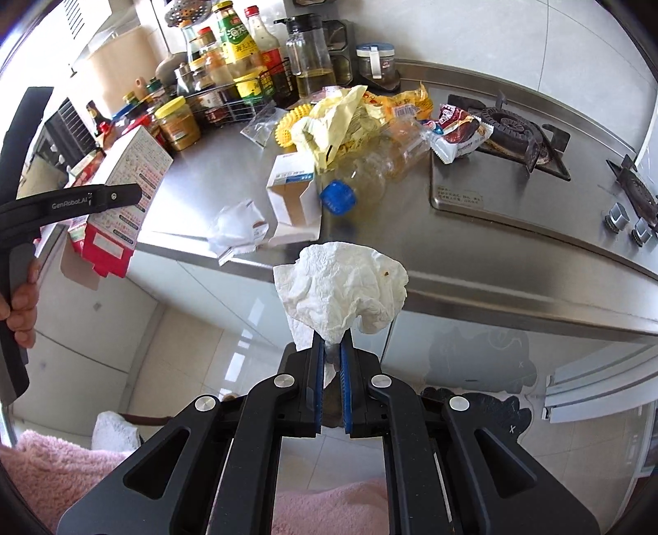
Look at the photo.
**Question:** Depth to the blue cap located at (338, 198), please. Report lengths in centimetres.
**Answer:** 21.5 cm

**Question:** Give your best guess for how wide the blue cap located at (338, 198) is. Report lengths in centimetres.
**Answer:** 3.1 cm

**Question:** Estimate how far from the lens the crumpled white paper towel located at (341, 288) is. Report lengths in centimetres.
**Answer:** 11.0 cm

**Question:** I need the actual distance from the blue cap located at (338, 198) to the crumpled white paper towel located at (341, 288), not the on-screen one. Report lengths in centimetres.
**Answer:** 12.7 cm

